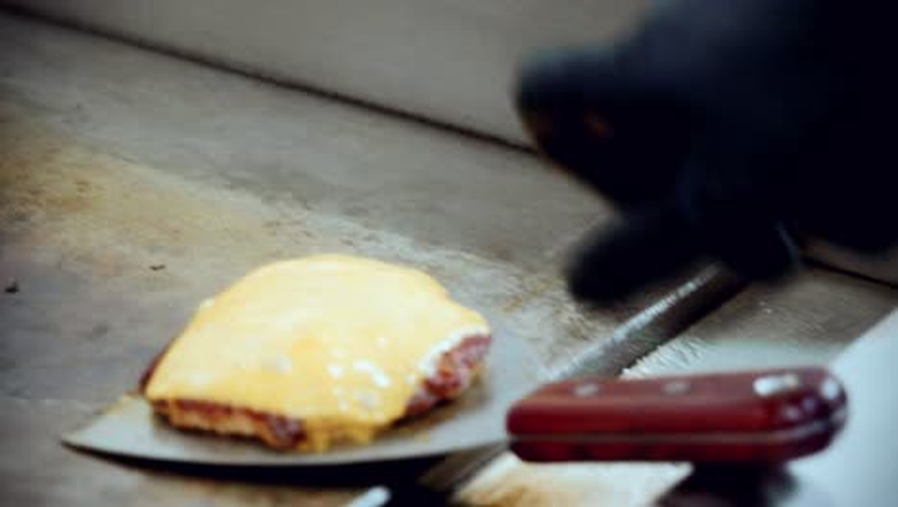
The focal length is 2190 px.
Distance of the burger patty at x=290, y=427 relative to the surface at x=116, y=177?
It's about 0.283 m.
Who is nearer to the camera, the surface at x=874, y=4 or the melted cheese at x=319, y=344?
The surface at x=874, y=4 is closest.
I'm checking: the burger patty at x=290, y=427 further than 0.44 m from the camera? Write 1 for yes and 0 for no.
1
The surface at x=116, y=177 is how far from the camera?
The depth is 0.966 m.
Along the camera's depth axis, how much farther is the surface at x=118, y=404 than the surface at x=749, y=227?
Roughly 0.171 m.
